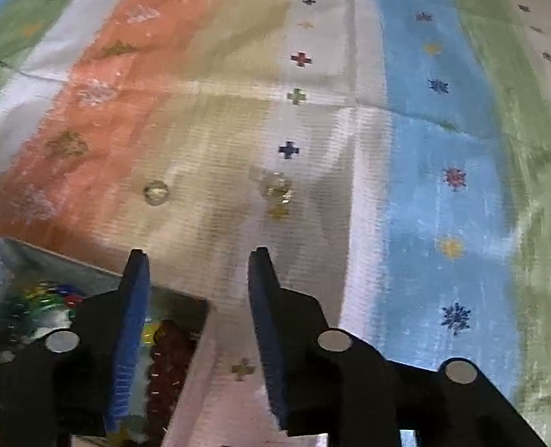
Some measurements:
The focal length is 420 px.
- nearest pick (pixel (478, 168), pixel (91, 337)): pixel (91, 337)
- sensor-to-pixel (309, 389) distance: 8 centimeters
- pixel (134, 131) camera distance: 34 centimeters
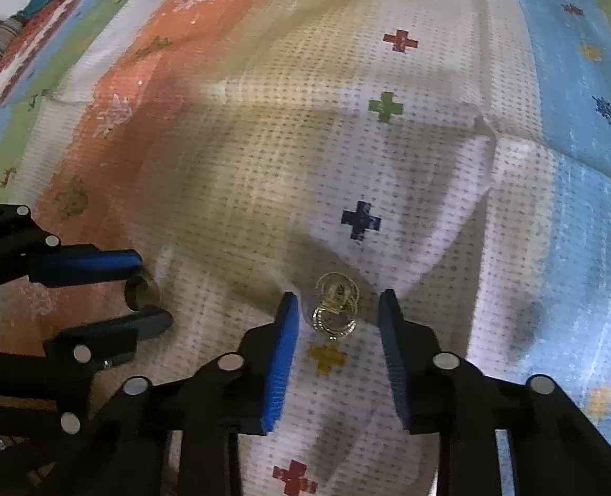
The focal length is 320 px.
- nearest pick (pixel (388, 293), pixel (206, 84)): pixel (388, 293)
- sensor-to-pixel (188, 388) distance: 7 centimeters
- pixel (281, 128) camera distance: 15 centimeters
